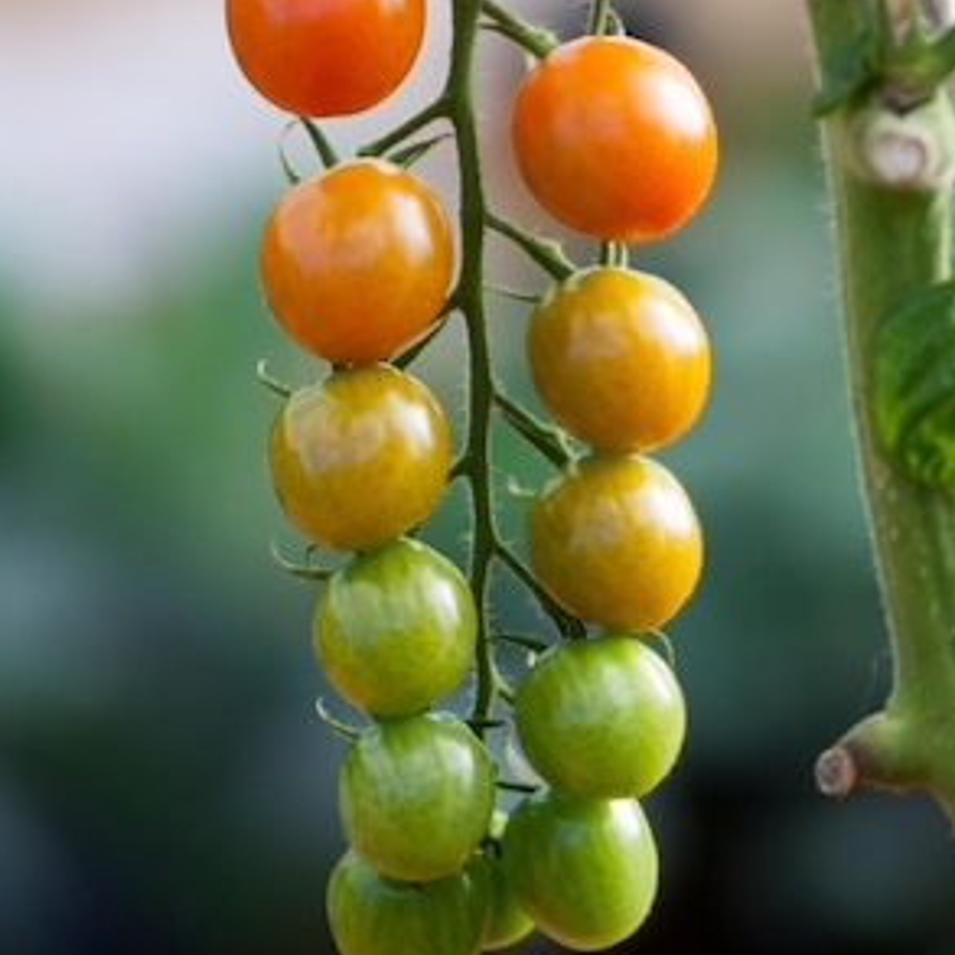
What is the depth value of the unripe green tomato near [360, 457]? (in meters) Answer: 0.517
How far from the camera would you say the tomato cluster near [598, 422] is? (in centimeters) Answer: 52.4
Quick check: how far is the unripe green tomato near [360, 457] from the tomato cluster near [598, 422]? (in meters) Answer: 0.032
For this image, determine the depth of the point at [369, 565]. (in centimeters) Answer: 53.0
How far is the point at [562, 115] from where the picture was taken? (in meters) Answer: 0.520
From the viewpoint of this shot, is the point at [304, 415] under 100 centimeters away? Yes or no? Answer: Yes.
